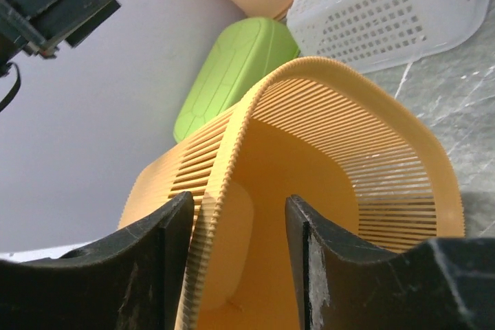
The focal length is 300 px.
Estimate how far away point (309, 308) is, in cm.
8.7
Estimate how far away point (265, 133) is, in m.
0.24
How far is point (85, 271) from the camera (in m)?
0.05
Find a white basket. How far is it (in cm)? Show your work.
Pixel: (376, 34)
Edge pixels: (293, 36), (470, 36)
Span in pixels = 470 - 293 = 177 px
Real span ≈ 22.5 cm
Distance = focal length × real span / span in pixels = 300 × 22.5 / 177 = 38.1 cm
